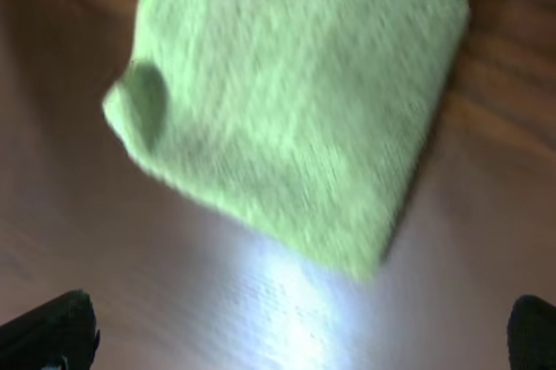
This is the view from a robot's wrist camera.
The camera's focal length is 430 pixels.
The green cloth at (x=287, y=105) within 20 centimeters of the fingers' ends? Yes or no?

Yes.

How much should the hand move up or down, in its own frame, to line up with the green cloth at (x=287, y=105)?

Up by 2.2 centimeters.

